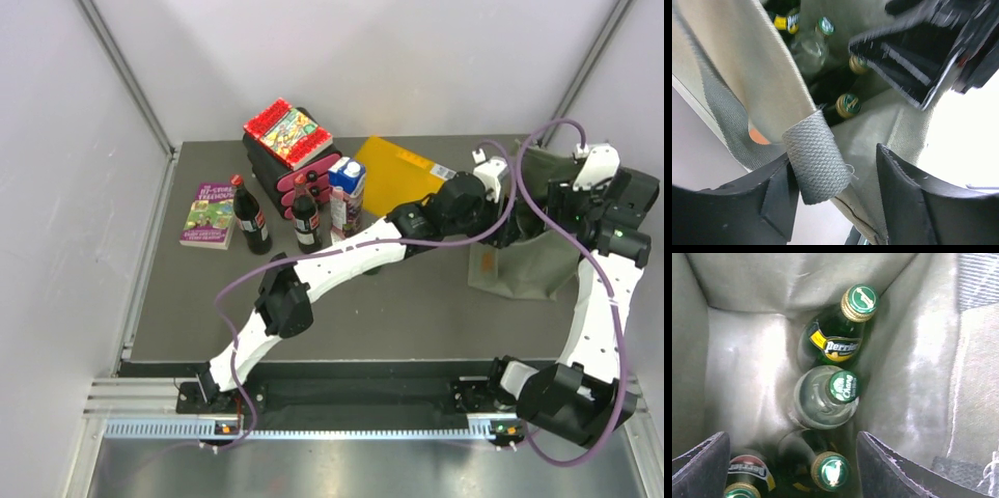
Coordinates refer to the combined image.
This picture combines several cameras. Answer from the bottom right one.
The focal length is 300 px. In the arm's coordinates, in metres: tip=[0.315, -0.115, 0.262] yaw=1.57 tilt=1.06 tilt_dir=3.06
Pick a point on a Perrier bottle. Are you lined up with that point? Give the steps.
Perrier bottle: pixel (851, 327)
Spot straight below the gripper: (766, 445)
Gap right in the picture: about 0.064 m
Gap up in the picture: about 0.102 m
Picture right, in the arm's axes = (cos(yaw), sin(yaw)) = (cos(1.57), sin(1.57)) = (0.001, 1.000)
Picture up, in the arm's axes = (-sin(yaw), cos(yaw)) = (-1.000, 0.001)
Move = gap right * picture right + gap up * picture up = 0.064 * (0.001, 1.000) + 0.102 * (-1.000, 0.001) = (-0.102, 0.064) m
New position = tip + move = (0.315, -0.115) + (-0.102, 0.064) = (0.213, -0.051) m
Distance to move = sqrt((-0.102)^2 + 0.064^2) = 0.120 m
Lined up (within 0.02 m)? 0.120 >= 0.02, so no
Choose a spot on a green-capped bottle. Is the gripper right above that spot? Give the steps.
Green-capped bottle: pixel (829, 472)
Spot straight below the gripper: (766, 445)
Gap right in the picture: about 0.035 m
Gap up in the picture: about -0.021 m
Picture right, in the arm's axes = (cos(yaw), sin(yaw)) = (cos(1.57), sin(1.57)) = (0.001, 1.000)
Picture up, in the arm's axes = (-sin(yaw), cos(yaw)) = (-1.000, 0.001)
Move = gap right * picture right + gap up * picture up = 0.035 * (0.001, 1.000) + (-0.021) * (-1.000, 0.001) = (0.021, 0.035) m
New position = tip + move = (0.315, -0.115) + (0.021, 0.035) = (0.336, -0.080) m
Distance to move = sqrt(0.021^2 + 0.035^2) = 0.041 m
Lined up (within 0.02 m)? 0.041 >= 0.02, so no
